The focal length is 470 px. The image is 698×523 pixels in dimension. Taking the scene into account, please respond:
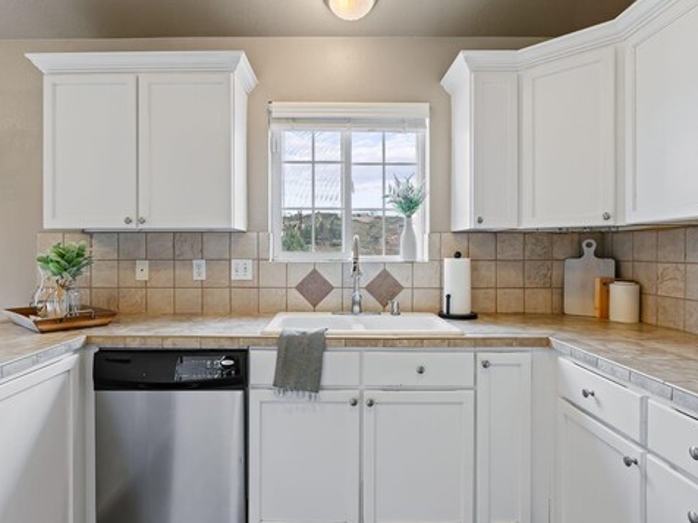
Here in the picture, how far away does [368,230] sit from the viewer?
2.62 meters

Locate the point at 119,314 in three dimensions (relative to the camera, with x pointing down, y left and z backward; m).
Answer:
(0.28, 1.22, -2.44)

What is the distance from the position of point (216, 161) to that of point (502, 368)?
152cm

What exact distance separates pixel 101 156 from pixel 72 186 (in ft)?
0.65

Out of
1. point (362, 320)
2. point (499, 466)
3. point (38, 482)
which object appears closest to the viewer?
point (38, 482)

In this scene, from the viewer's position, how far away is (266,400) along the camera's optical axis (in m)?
1.85

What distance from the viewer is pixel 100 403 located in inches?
71.9

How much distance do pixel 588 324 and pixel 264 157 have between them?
5.91 feet

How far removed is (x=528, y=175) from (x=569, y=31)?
3.12 feet

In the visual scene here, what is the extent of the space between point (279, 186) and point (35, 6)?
1.49 metres

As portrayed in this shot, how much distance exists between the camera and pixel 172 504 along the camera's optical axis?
1831 millimetres

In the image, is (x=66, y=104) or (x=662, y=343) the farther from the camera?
(x=66, y=104)

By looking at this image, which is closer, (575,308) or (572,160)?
(572,160)

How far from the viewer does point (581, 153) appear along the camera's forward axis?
6.76 feet

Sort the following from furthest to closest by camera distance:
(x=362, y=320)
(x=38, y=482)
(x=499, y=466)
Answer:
(x=362, y=320) > (x=499, y=466) > (x=38, y=482)

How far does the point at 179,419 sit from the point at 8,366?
0.64m

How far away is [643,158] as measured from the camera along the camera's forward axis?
1.83 metres

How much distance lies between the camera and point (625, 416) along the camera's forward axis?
1.42 m

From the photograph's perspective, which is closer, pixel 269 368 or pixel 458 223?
pixel 269 368

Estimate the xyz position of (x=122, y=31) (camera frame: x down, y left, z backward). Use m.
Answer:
(-1.23, 1.21, -2.42)

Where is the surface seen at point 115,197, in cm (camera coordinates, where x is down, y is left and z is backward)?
(-30, 108, -212)

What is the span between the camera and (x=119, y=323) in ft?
7.02

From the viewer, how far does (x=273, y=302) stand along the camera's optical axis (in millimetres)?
2508
